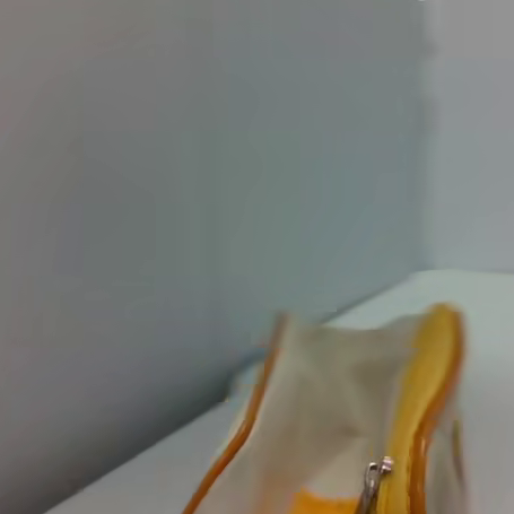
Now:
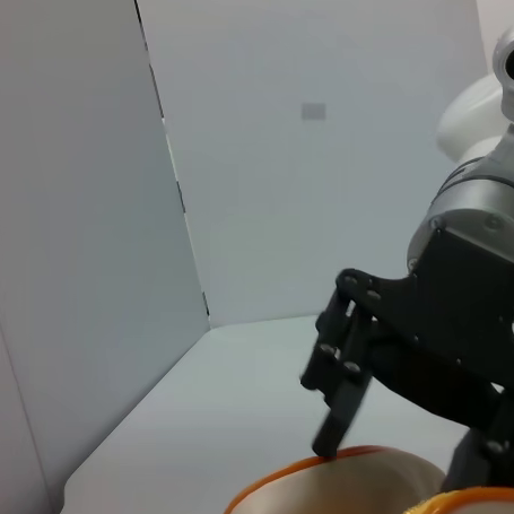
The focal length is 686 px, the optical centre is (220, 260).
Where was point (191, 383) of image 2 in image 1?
[393, 315]
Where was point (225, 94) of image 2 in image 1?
[500, 0]
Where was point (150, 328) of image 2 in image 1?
[359, 248]
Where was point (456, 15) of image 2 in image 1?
out of view
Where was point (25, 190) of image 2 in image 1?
[257, 65]
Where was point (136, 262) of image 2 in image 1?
[357, 174]
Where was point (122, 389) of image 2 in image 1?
[317, 302]
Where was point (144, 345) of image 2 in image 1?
[349, 264]
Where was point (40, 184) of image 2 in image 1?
[274, 63]
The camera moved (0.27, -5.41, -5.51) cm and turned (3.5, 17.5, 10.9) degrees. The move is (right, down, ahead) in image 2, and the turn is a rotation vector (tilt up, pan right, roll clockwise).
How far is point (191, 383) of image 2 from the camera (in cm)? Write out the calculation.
In image 1: (393, 315)
Lens distortion: small
Corrected for the turn = (393, 315) rotated by (-3.5, -17.5, -10.9) degrees = (192, 342)
Parallax in y = 342 - 383 = -41 px
Pixels from centre = 342 - 260 = 82 px
Depth = (focal length * move down - pixels from centre * move ahead) / parallax = (686 * (-5.41) - 82 * (-5.51)) / (-41) = (-3711.26 - (-451.82)) / (-41) = -3259.44 / (-41) = 79.5 cm
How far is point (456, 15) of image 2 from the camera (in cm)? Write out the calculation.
In image 1: out of view, so can't triangulate
Estimated depth ~ 79.5 cm
